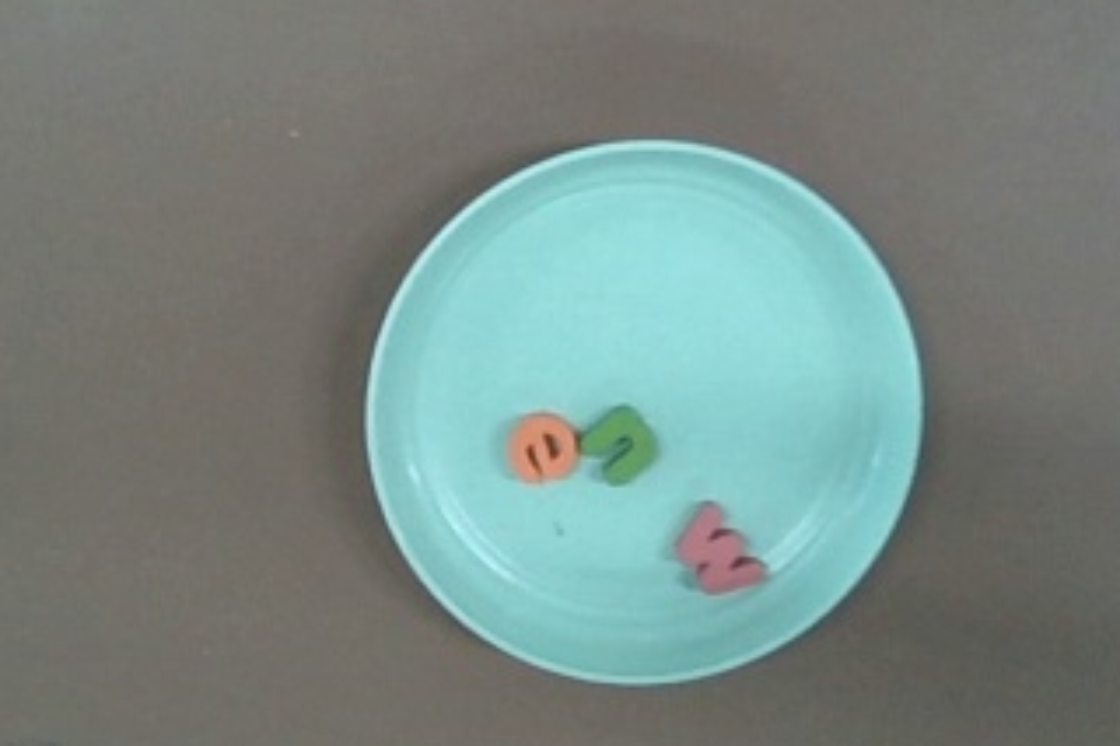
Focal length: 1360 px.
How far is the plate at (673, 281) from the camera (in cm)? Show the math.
Actual size: about 19.8 cm
Edge pixels: (369, 413), (922, 413)
Size in the image = 922 - 369 = 553 px
Distance = focal length * actual size / size in the image = 1360 * 19.8 / 553 = 48.7 cm
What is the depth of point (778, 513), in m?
0.509
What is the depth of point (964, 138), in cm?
49.7
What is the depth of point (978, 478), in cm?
51.7
